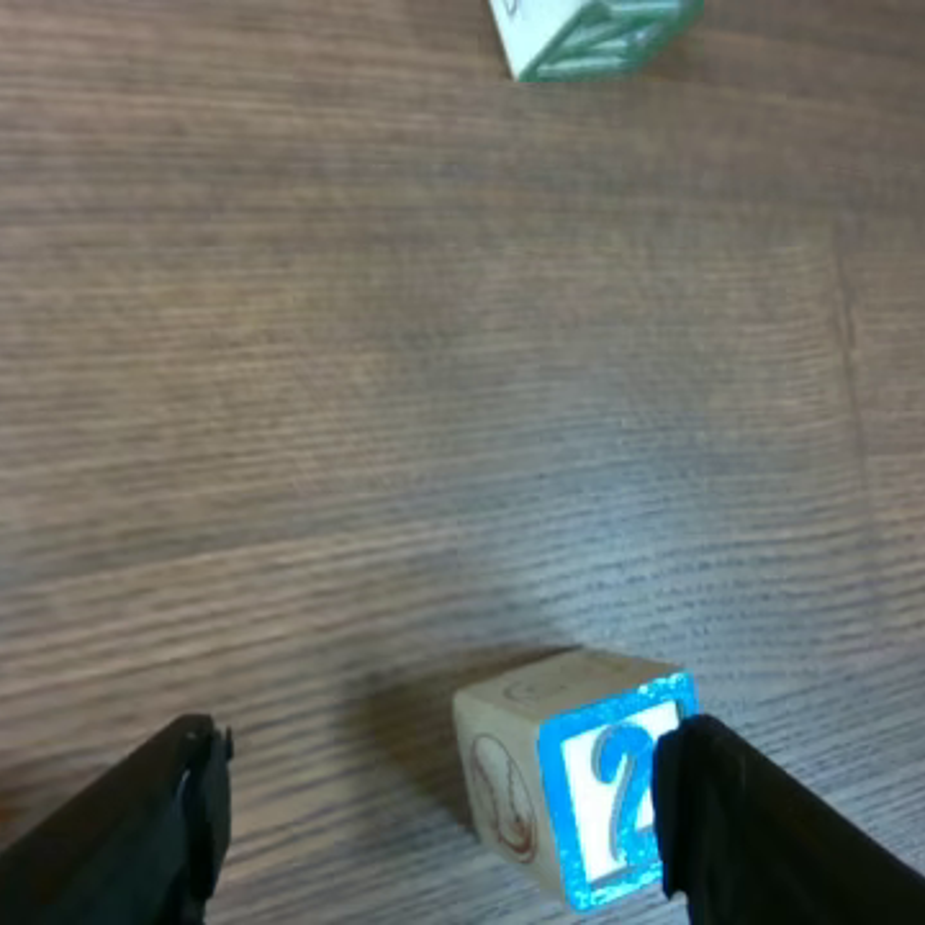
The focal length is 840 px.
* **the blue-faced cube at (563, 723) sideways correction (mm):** right by 16
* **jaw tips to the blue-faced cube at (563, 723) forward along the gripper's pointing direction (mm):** 23
